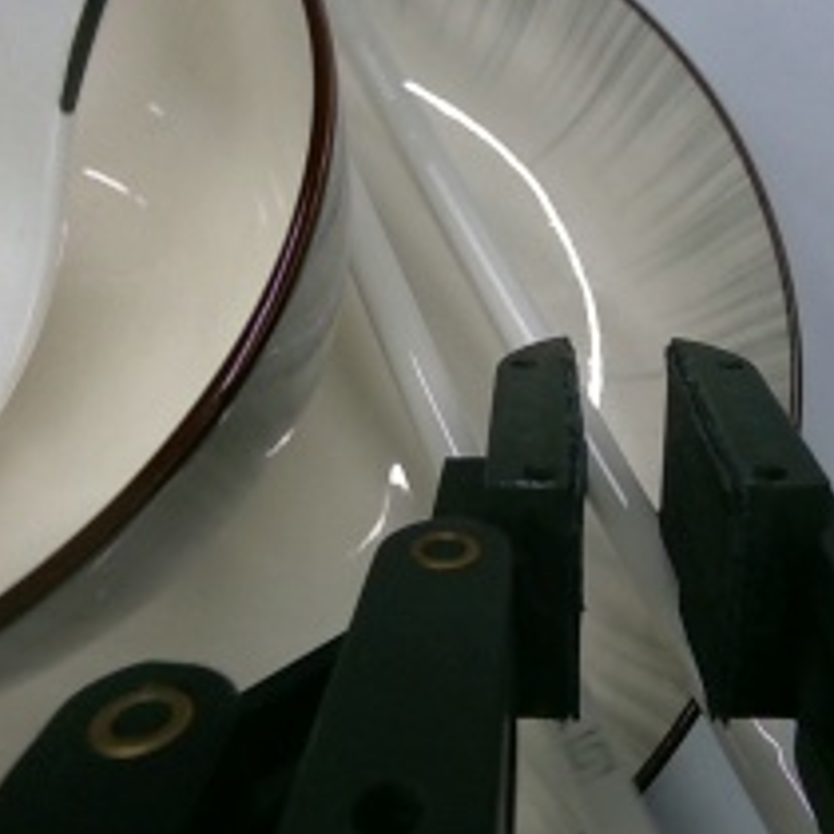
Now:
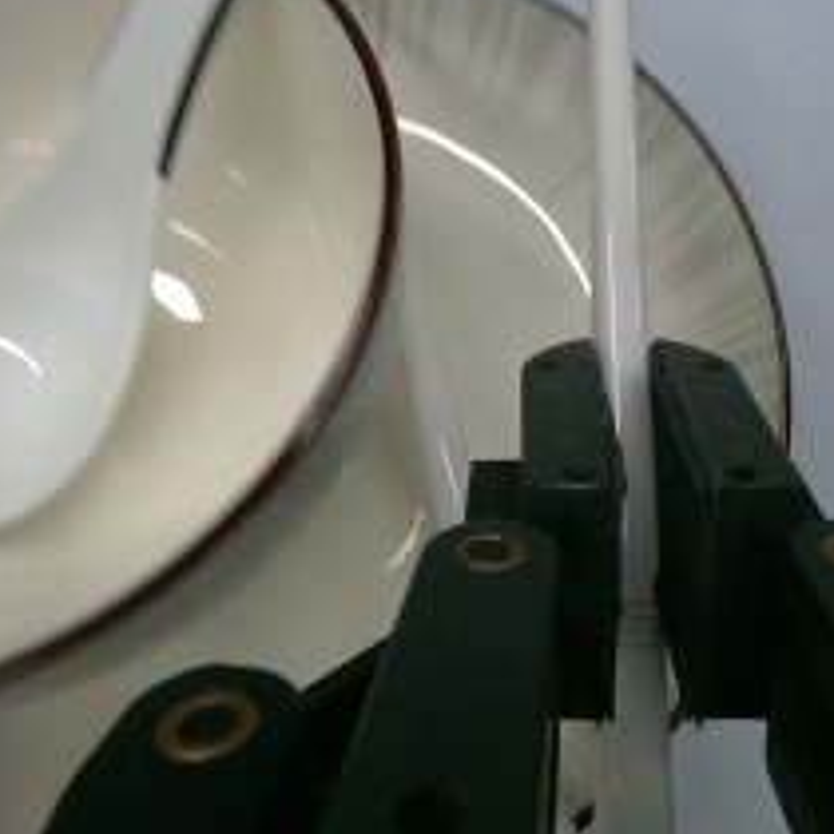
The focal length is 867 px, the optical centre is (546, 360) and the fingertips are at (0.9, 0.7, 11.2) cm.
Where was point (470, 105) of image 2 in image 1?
[453, 50]
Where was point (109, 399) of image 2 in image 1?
[8, 370]
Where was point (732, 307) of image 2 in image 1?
[739, 288]
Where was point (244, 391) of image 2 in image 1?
[181, 364]
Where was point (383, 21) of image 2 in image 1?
out of view
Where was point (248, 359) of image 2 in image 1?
[181, 325]
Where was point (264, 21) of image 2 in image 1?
out of view
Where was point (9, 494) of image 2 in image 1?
out of view
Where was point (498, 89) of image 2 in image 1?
[484, 32]
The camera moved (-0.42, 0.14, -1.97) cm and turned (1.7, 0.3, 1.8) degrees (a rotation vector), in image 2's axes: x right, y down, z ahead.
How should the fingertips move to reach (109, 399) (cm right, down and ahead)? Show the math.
In image 1: (8, 370)
Lens distortion: small
With the camera's turn undone = (8, 370) rotated by (-1.7, -0.3, -1.8) degrees = (2, 413)
Parallax in x = 2 - 109 = -107 px
Pixels from centre = 2 - 546 = -544 px
Depth = (focal length · move right - pixels from centre · move ahead) / parallax = (867 · (-0.42) - (-544) · (-1.97)) / (-107) = (-364.14 - 1071.68) / (-107) = -1435.82 / (-107) = 13.4 cm
Right of the camera = (x - centre x) · depth / focal length = (109 - 546) · 13.4 / 867 = -6.8 cm
Down from the camera = (y - centre y) · depth / focal length = (399 - 360) · 13.4 / 867 = 0.6 cm
From the fingertips = (right, down, depth) - fingertips = (-6.8, 0.6, 13.4) - (0.9, 0.7, 11.2) = (-7.7, -0.1, 2.2) cm
Between the fingers? no
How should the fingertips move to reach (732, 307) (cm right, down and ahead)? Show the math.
In image 1: (739, 288)
Lens distortion: small
With the camera's turn undone = (739, 288) rotated by (-1.7, -0.3, -1.8) degrees = (732, 308)
Parallax in y = 308 - 307 = 1 px, too small to triangulate
Depth by eye ≈ 15.3 cm
Right of the camera = (x - centre x) · depth / focal length = (732 - 546) · 15.3 / 867 = 3.3 cm
Down from the camera = (y - centre y) · depth / focal length = (307 - 360) · 15.3 / 867 = -0.9 cm
From the fingertips = (right, down, depth) - fingertips = (3.3, -0.9, 15.3) - (0.9, 0.7, 11.2) = (2.4, -1.6, 4.1) cm
Between the fingers? no
